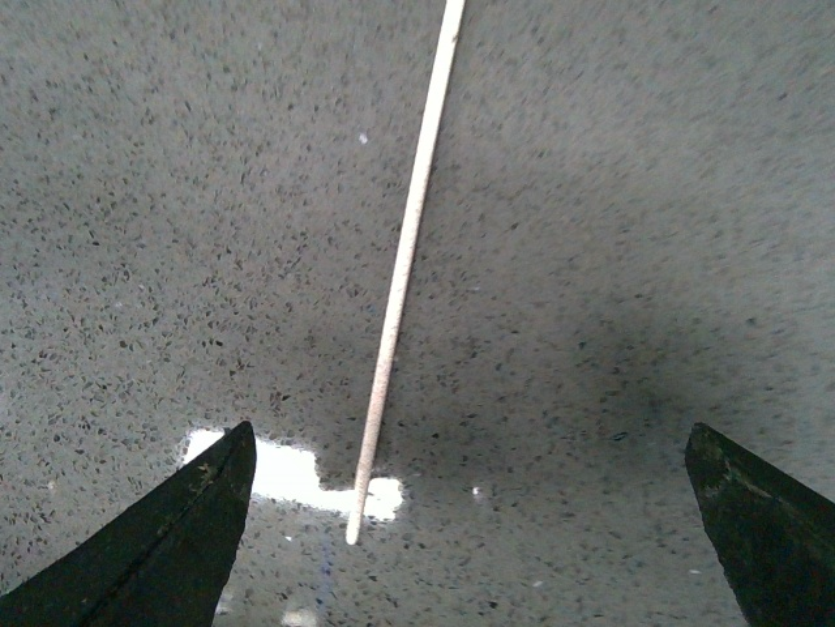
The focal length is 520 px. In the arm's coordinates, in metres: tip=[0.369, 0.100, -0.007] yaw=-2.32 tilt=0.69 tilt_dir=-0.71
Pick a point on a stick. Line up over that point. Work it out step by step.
Stick: pixel (379, 391)
Where the gripper would land: (444, 421)
Offset right in the picture: about -0.025 m
Offset up in the picture: about 0.011 m
Picture right, in the arm's axes = (cos(yaw), sin(yaw)) = (cos(-2.32), sin(-2.32)) = (-0.681, -0.732)
Picture up, in the arm's axes = (-sin(yaw), cos(yaw)) = (0.732, -0.681)
Move = offset right * picture right + offset up * picture up = -0.025 * (-0.681, -0.732) + 0.011 * (0.732, -0.681) = (0.025, 0.011) m
Goal = tip + move = (0.369, 0.100) + (0.025, 0.011) = (0.394, 0.111) m
Length of the move = sqrt(0.025^2 + 0.011^2) = 0.027 m
Lined up to begin with (within 0.02 m)? 0.027 >= 0.02, so no
